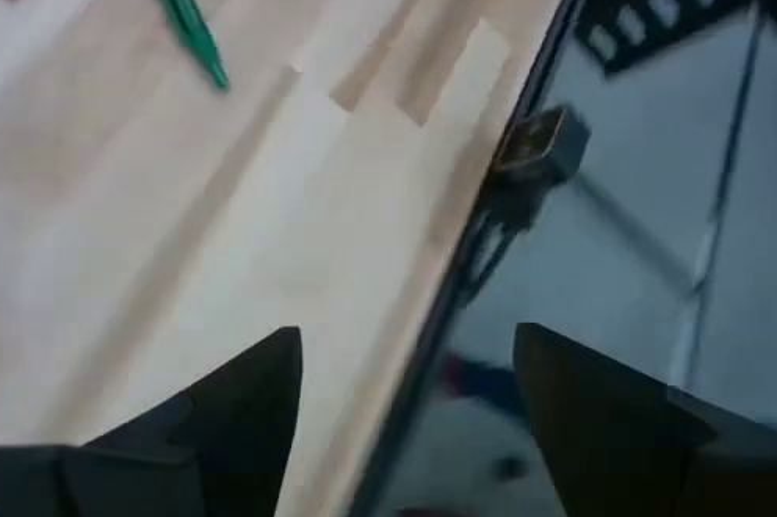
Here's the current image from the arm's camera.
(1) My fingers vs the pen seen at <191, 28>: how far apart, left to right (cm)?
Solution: It comes to 9.5 centimeters to the left.
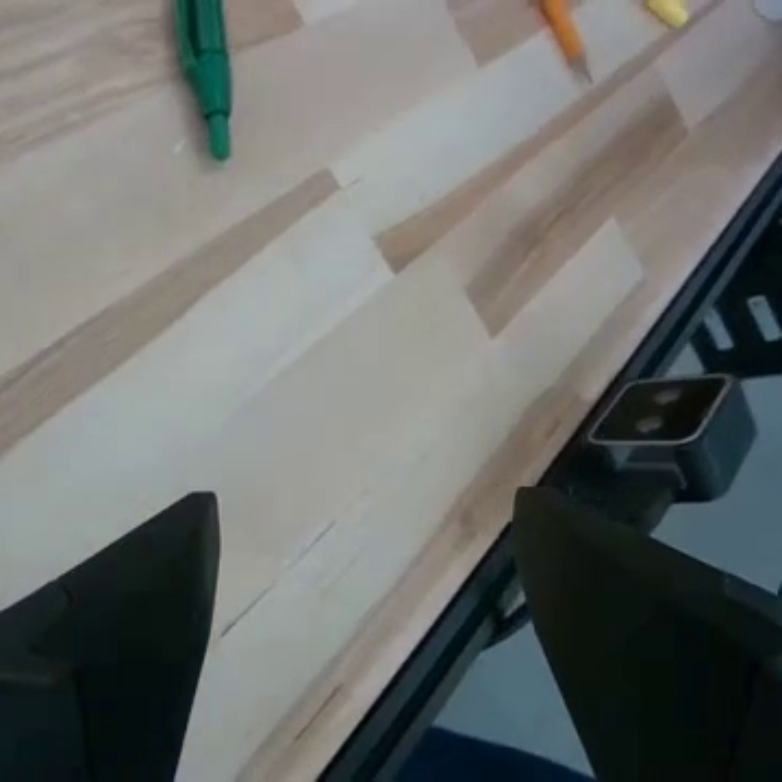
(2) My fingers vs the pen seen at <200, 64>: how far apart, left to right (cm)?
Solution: It comes to 4.0 centimeters to the left.
